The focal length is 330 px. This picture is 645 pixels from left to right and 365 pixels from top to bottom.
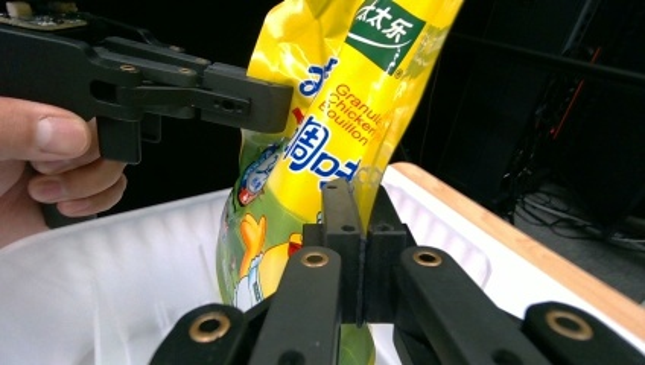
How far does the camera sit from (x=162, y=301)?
226 millimetres

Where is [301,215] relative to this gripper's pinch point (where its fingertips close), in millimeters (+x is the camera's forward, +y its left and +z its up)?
(11, 16, -6)

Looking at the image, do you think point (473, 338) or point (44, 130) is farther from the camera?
point (44, 130)

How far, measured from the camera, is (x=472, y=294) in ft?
0.190

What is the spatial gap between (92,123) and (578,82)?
1.933m

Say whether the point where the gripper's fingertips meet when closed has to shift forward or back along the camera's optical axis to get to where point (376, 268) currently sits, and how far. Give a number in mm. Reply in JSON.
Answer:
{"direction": "back", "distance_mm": 33}

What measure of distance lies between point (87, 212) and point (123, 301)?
0.235ft

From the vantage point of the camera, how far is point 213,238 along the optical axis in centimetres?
22.6

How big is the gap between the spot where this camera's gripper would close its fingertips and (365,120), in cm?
3.6

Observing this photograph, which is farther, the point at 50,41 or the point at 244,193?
the point at 244,193

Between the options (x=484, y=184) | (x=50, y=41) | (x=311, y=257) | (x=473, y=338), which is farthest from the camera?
(x=484, y=184)

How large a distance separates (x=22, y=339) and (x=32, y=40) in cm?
16.3

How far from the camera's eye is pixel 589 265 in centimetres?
132.5

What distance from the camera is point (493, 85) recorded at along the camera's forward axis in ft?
4.370

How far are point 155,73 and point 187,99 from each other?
1.5cm

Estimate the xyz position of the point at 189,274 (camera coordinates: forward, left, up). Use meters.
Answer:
(0.228, 0.092, -0.064)

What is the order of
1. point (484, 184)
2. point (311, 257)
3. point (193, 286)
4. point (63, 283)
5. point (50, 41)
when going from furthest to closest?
point (484, 184)
point (193, 286)
point (63, 283)
point (50, 41)
point (311, 257)

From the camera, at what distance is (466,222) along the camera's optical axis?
0.371 metres

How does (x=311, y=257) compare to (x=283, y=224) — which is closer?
(x=311, y=257)

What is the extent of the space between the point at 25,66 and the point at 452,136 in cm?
156.6

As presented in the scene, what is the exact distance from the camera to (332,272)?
0.209ft

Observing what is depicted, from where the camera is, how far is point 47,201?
16.0 cm

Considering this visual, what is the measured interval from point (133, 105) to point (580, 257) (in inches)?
67.53

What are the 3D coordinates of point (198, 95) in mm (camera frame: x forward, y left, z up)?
(139, 52, 37)

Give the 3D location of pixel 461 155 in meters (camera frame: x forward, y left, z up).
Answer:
(1.509, -0.639, 0.120)

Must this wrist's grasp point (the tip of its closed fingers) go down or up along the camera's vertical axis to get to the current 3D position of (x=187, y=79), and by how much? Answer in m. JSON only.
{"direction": "up", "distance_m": 0.049}

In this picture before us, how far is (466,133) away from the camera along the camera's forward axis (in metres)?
1.461
